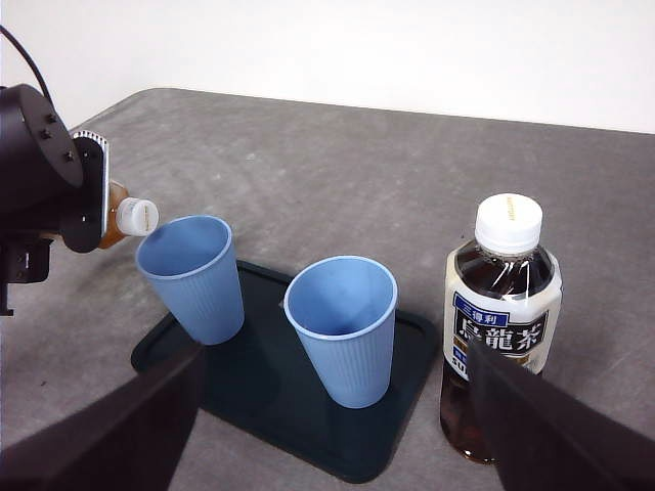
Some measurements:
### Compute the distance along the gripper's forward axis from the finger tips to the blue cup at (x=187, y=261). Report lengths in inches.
11.9

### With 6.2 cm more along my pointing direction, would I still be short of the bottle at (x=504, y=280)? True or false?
True

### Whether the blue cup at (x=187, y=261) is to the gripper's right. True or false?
False

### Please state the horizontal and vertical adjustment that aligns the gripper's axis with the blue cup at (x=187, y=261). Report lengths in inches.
left: 5.6; down: 4.1

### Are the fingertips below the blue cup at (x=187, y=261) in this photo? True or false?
True

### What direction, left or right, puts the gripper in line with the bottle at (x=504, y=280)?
right

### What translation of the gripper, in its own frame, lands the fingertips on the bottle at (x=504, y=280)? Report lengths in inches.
right: 3.4; down: 1.2; forward: 4.3

